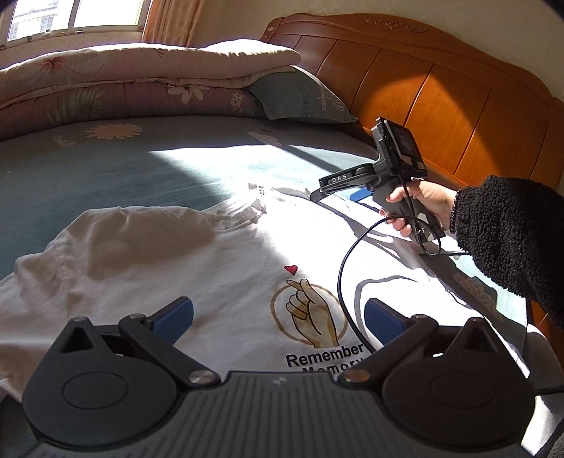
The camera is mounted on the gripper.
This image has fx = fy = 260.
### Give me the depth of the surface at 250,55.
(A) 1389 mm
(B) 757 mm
(B) 757 mm

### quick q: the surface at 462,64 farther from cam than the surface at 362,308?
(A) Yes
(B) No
(A) Yes

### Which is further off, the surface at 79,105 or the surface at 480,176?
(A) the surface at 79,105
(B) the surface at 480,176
(B) the surface at 480,176

